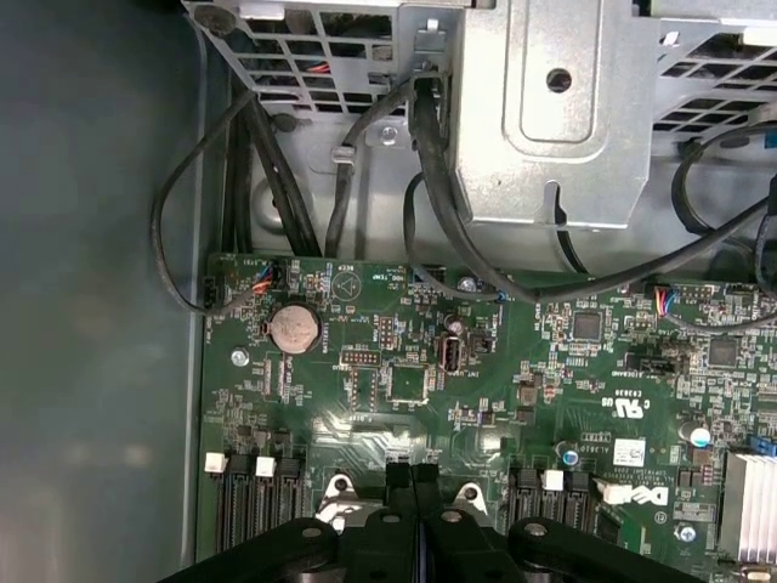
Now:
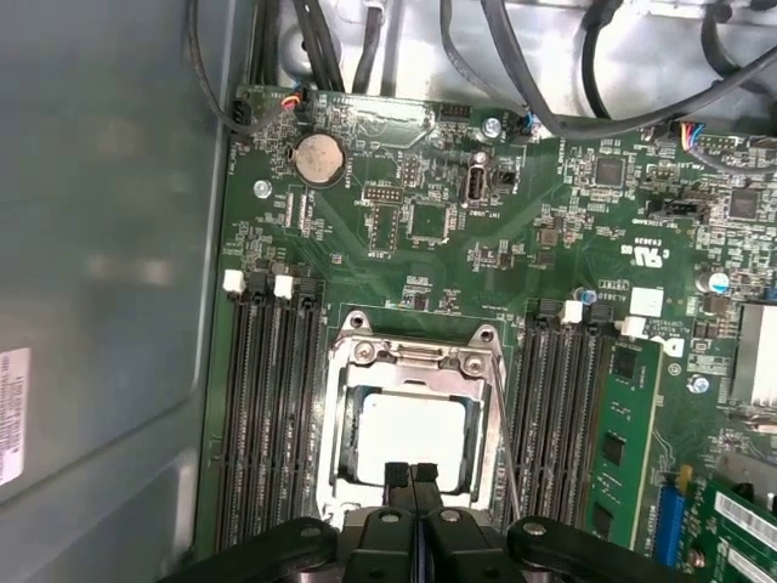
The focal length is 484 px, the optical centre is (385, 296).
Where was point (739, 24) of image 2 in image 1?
[710, 162]
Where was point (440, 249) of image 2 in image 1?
[420, 410]
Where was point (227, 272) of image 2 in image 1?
[208, 455]
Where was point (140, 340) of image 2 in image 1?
[120, 563]
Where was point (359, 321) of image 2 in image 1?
[344, 483]
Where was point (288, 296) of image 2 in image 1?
[270, 475]
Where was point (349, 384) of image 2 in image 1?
hidden
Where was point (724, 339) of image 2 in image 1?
[708, 486]
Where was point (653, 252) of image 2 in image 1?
[634, 403]
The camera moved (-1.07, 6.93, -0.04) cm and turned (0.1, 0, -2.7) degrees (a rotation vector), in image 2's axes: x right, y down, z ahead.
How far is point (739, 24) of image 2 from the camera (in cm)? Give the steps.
Match in image 1: (710, 162)
Lens distortion: small
Without the rotation = (710, 162) rotated by (-0.1, 0, 2.7) degrees = (716, 178)
Parallax in y = 178 - 24 = 154 px
Pixels from centre = 178 - 296 = -118 px
Depth = (focal length * move down - pixels from centre * move ahead) / parallax = (484 * 6.93 - (-118) * (-0.04)) / 154 = (3354.12 - 4.72) / 154 = 3349.4 / 154 = 21.7 cm
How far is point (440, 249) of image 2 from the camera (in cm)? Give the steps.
Match in image 1: (420, 410)
Lens distortion: small
Without the rotation = (420, 410) rotated by (-0.1, 0, 2.7) degrees = (415, 412)
Parallax in y = 412 - 249 = 163 px
Pixels from centre = 412 - 296 = 116 px
Depth = (focal length * move down - pixels from centre * move ahead) / parallax = (484 * 6.93 - 116 * (-0.04)) / 163 = (3354.12 - (-4.64)) / 163 = 3358.76 / 163 = 20.6 cm
